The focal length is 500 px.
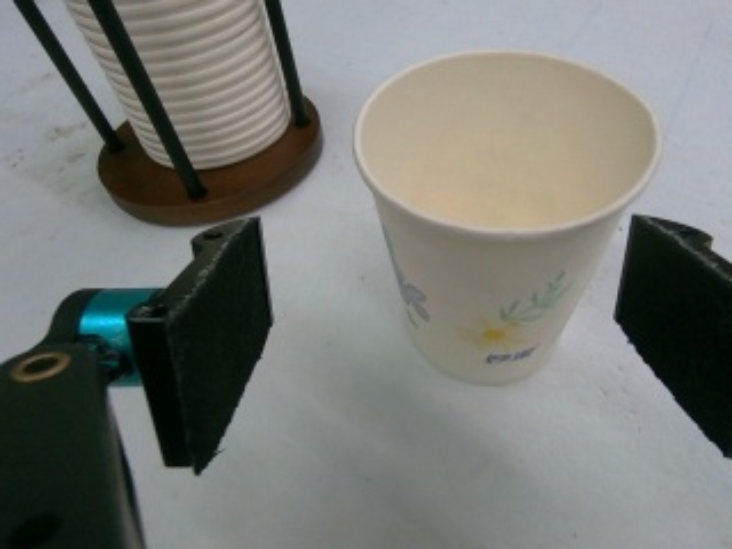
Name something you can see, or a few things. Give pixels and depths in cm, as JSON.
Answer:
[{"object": "paper cup", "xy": [497, 243], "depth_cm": 9.8}]

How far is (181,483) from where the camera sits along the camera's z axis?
0.15 metres

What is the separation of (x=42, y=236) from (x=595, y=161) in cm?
22.8

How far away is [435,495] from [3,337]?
0.552ft

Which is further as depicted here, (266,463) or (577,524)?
(266,463)

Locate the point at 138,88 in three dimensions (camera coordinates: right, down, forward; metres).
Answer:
(-0.079, -0.065, 0.179)

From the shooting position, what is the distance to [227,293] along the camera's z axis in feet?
0.29

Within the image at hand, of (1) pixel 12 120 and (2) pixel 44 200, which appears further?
(1) pixel 12 120

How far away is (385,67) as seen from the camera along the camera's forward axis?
0.985ft

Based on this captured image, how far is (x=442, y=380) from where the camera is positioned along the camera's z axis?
0.528ft

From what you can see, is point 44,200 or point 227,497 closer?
point 227,497

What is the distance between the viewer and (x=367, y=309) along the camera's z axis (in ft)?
0.60

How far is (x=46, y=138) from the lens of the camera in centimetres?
28.5

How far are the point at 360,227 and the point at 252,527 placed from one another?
4.68 inches

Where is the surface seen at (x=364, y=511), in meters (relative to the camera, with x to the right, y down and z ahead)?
(0.000, 0.066, 0.138)

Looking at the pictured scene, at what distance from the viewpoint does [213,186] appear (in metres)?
0.22

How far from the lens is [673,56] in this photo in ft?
0.91

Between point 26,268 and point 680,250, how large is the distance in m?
0.24
